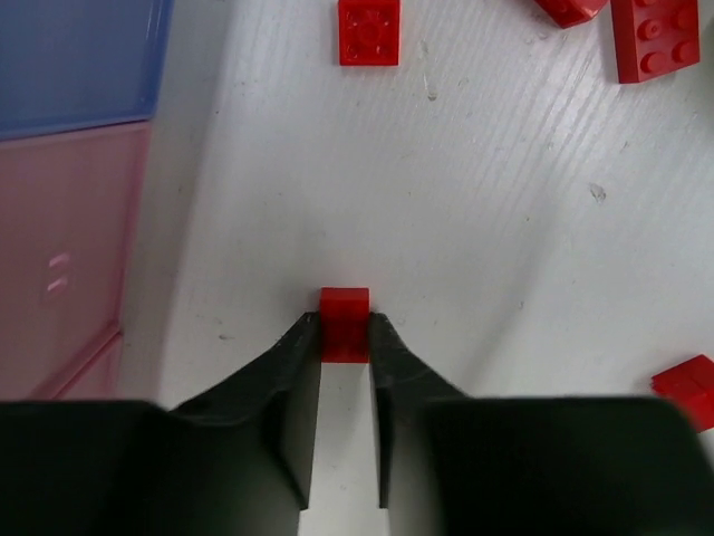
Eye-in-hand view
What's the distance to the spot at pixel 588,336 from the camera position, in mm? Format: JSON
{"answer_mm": 154}
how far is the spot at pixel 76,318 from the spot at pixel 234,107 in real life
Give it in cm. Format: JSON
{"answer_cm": 7.4}
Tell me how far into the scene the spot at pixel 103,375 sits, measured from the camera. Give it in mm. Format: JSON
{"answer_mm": 150}
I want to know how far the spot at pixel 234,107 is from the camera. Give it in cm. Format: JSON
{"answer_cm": 12.5}
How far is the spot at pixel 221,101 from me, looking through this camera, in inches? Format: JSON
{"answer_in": 4.9}
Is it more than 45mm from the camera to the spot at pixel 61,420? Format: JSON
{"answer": false}
